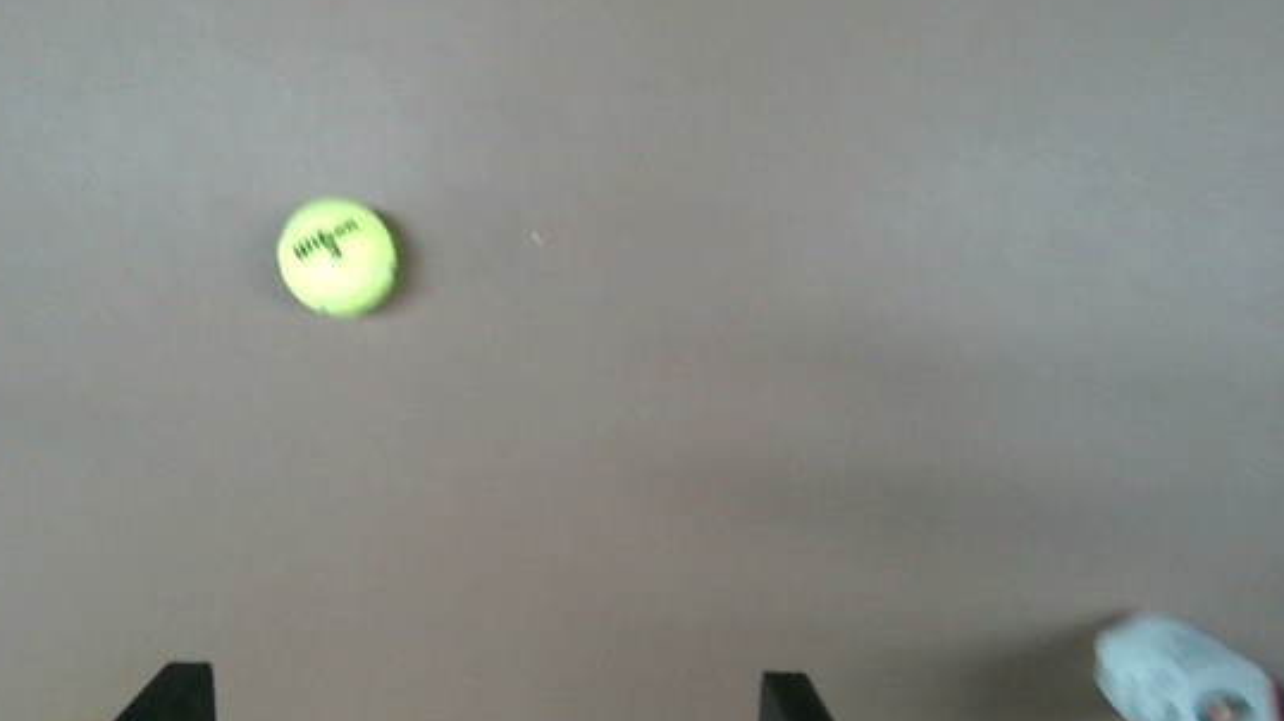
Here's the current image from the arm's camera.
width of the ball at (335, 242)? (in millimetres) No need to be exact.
71
